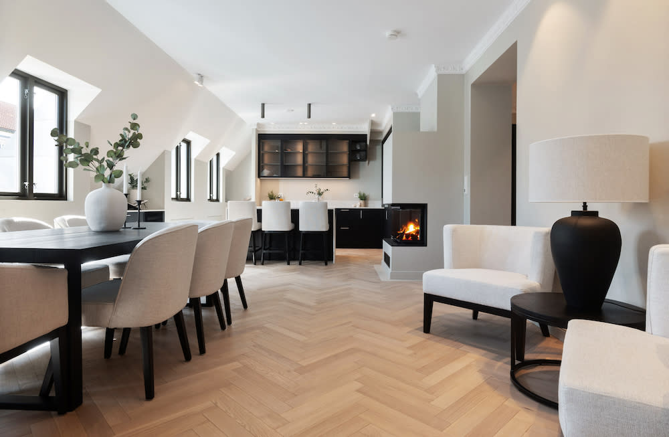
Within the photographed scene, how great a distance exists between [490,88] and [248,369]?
411cm

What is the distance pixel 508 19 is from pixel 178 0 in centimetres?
299

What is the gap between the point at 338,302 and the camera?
339 cm

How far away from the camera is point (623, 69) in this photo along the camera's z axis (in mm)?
2008

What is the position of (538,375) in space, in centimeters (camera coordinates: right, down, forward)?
(107, 83, 194)

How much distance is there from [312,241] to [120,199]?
3.82m

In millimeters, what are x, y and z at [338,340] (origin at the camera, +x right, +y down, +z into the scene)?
(24, 797, 2400)

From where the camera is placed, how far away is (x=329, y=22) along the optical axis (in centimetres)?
360

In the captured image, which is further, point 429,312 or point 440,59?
point 440,59

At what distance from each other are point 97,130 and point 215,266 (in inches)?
129

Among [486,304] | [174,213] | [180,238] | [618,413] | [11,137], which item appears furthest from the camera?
[174,213]

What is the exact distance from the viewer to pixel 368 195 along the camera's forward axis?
8742 mm

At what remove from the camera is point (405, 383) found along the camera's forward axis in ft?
5.95

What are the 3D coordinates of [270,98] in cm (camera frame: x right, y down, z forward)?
(-107, -201, 619)

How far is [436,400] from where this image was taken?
166 cm

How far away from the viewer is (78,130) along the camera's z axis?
4.11 metres

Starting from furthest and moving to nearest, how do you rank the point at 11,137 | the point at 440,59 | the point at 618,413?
the point at 440,59
the point at 11,137
the point at 618,413

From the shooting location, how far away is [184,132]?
6.16 meters

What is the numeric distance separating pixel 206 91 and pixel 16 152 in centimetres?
278

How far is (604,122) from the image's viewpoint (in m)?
2.16

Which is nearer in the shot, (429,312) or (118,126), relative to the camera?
(429,312)

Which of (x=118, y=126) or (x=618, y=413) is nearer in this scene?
(x=618, y=413)

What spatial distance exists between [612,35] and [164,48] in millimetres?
4260
